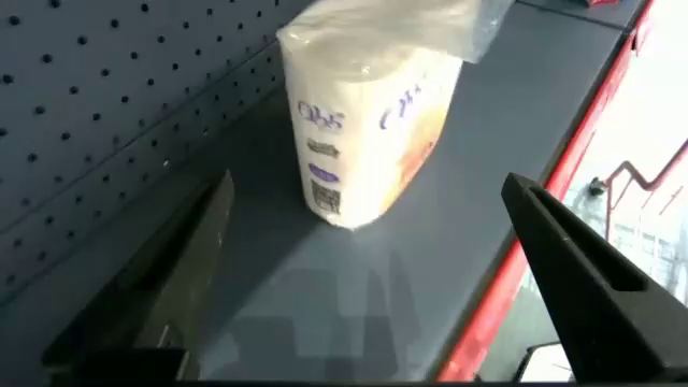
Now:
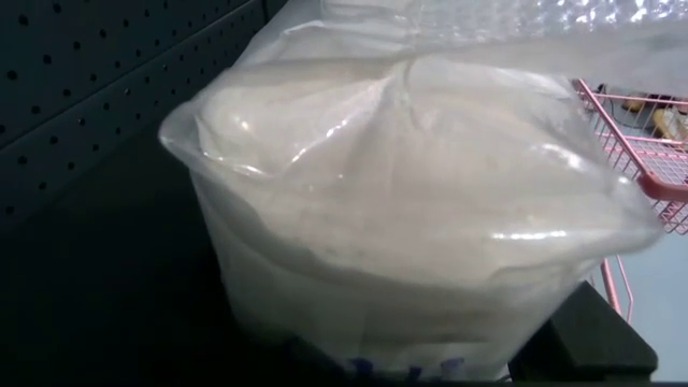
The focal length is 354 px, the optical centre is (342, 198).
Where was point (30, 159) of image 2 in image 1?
[253, 71]
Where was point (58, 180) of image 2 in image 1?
[264, 87]
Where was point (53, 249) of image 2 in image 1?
[262, 134]
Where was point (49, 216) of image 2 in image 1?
[259, 112]
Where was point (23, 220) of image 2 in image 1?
[244, 112]
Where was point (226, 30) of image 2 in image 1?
out of view
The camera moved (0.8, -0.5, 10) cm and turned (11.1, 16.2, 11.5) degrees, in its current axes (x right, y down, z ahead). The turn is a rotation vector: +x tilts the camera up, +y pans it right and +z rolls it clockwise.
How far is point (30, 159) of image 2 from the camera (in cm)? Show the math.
In image 1: (253, 71)
Lens distortion: small
With the camera's turn undone = (253, 71) rotated by (-11.1, -16.2, -11.5) degrees = (123, 165)
Parallax in x = 123 - 30 = 93 px
Pixels from centre = 123 - 342 = -219 px
Depth = (focal length * move right - pixels from centre * move ahead) / parallax = (354 * 0.8 - (-219) * 10) / 93 = (283.2 - (-2190)) / 93 = 2473.2 / 93 = 26.6 cm
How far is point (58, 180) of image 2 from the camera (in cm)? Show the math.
In image 1: (264, 87)
Lens distortion: small
With the camera's turn undone = (264, 87) rotated by (-11.1, -16.2, -11.5) degrees = (138, 180)
Parallax in x = 138 - 58 = 80 px
Pixels from centre = 138 - 342 = -204 px
Depth = (focal length * move right - pixels from centre * move ahead) / parallax = (354 * 0.8 - (-204) * 10) / 80 = (283.2 - (-2040)) / 80 = 2323.2 / 80 = 29.0 cm
